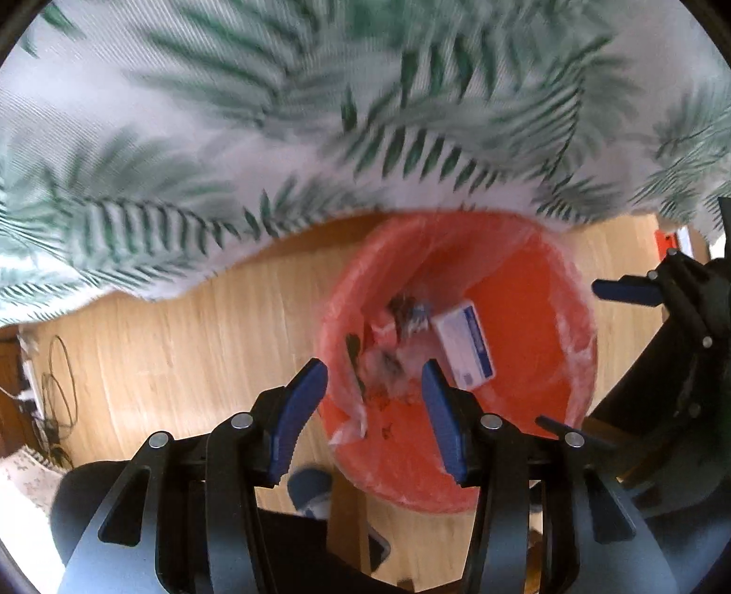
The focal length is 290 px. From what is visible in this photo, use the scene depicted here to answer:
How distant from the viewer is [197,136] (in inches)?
3.12

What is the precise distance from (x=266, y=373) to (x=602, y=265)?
82.9cm

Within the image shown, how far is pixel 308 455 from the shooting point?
1.632 ft

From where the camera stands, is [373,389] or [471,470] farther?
[373,389]

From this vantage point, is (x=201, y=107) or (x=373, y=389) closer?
(x=201, y=107)

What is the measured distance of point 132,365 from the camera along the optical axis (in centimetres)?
48.7

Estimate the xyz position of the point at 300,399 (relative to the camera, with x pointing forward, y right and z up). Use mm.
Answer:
(97, -23, -37)

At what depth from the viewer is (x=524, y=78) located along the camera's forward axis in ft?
0.229

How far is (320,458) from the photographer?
0.498 meters

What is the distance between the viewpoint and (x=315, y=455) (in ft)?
1.633

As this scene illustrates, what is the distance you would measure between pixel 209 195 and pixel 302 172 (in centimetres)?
4.8

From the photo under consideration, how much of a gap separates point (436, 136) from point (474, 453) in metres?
0.125

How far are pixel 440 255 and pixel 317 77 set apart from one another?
27.3 cm

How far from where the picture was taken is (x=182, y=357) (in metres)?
0.497

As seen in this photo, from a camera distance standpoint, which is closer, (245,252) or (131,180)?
(131,180)

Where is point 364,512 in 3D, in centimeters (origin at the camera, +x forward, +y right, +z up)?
(32.6, -0.1, -30.4)

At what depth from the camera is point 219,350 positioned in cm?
50.2

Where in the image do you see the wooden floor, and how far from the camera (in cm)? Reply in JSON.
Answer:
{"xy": [180, 349], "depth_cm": 49.7}

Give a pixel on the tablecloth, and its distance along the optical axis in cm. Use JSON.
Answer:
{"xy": [227, 156], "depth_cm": 9.9}
